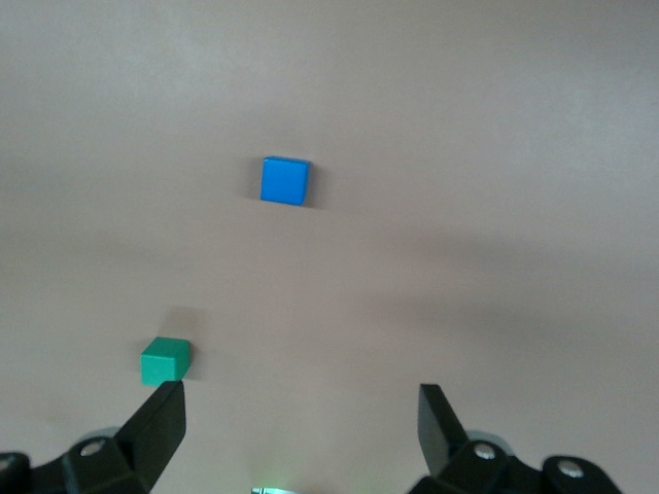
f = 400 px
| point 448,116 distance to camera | 486mm |
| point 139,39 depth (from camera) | 470mm |
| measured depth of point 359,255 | 539mm |
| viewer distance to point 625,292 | 544mm |
